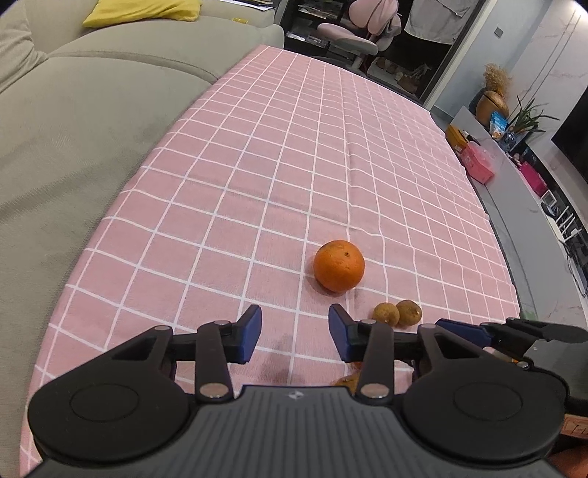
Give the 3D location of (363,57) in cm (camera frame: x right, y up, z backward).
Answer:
(54.4, 152.9, -178.9)

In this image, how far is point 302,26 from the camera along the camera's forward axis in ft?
6.52

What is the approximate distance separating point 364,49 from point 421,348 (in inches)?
85.53

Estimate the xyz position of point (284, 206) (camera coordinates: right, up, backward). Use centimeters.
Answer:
(-1.3, 4.3, -29.2)

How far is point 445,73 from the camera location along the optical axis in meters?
2.10

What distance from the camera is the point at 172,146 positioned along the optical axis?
11.53 inches

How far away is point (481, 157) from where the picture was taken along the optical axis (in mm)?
1618

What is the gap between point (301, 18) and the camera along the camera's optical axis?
1.90m

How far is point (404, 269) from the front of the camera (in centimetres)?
29.6

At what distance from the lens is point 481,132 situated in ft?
6.02

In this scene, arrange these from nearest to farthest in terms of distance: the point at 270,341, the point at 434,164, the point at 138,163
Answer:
1. the point at 270,341
2. the point at 138,163
3. the point at 434,164

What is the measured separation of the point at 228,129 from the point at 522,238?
5.970 feet

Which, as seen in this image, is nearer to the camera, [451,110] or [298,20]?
[298,20]

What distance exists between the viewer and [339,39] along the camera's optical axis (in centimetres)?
151.7

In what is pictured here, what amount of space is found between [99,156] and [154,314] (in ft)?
0.74

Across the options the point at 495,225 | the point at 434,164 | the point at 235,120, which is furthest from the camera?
the point at 495,225

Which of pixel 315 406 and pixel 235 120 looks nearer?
pixel 315 406

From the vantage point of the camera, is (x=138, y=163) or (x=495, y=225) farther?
(x=495, y=225)

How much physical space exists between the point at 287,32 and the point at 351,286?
101.82 inches

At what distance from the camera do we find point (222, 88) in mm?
419

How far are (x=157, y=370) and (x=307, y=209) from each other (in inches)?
9.95

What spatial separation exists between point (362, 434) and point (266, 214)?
24.6 centimetres

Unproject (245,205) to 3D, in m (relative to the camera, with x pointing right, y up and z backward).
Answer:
(-0.052, 0.041, -0.275)
